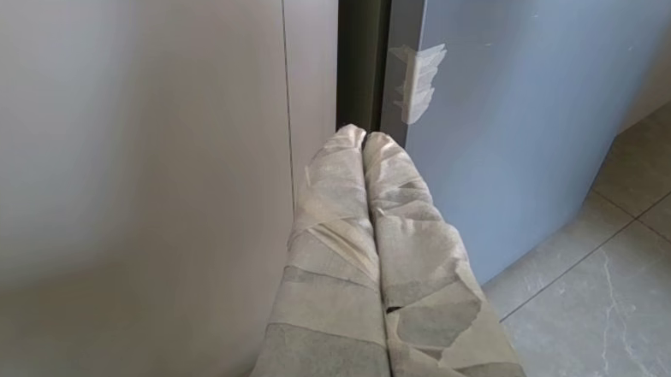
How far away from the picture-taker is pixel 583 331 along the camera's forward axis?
1.14 meters

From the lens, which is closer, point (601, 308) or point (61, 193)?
point (61, 193)

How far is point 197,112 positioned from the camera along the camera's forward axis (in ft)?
1.80

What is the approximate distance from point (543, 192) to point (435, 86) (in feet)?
1.71

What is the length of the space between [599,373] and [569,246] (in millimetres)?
300

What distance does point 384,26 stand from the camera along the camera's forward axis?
1.984 ft

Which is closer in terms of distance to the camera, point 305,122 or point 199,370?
point 305,122

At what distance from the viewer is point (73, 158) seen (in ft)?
1.62

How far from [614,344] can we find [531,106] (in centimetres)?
58.2

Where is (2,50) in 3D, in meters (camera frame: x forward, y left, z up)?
(0.402, 0.244, 0.101)

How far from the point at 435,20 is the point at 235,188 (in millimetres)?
286

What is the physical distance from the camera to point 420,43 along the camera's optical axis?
56.5cm

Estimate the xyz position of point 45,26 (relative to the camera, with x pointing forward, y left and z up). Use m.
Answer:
(0.411, 0.217, 0.121)

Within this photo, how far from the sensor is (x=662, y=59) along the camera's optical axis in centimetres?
129.9

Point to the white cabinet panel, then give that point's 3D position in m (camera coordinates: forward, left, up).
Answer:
(22, 123), at (0.445, 0.254, 0.053)

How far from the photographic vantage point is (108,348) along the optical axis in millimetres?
685

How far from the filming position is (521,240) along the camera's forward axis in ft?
3.76

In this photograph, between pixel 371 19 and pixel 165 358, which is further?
pixel 165 358
